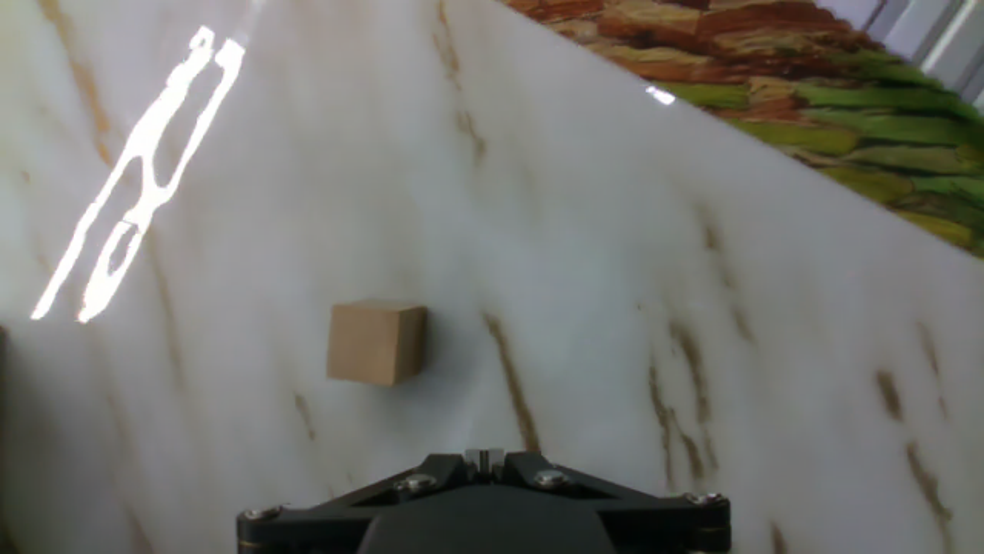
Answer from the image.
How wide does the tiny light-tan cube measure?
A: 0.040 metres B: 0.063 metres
A: 0.040 metres
